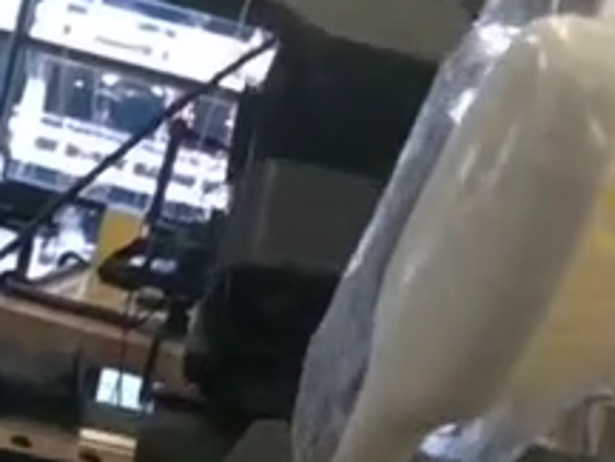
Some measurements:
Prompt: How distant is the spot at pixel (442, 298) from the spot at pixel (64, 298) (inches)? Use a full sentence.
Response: Measured point to point, the spot at pixel (64, 298) and the spot at pixel (442, 298) are 79.9 inches apart.

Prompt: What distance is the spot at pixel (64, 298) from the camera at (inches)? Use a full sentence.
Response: The estimated depth of the spot at pixel (64, 298) from the camera is 79.5 inches.

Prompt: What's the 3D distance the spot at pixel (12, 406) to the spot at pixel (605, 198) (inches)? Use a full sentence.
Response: distance from the spot at pixel (12, 406) to the spot at pixel (605, 198) is roughly 8.4 inches

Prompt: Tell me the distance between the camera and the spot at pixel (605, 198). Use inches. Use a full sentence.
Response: Looking through the camera, the spot at pixel (605, 198) is about 2.7 inches away.

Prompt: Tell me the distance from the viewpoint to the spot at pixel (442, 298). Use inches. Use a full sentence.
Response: From where the picture was taken, the spot at pixel (442, 298) is about 2.8 inches away.

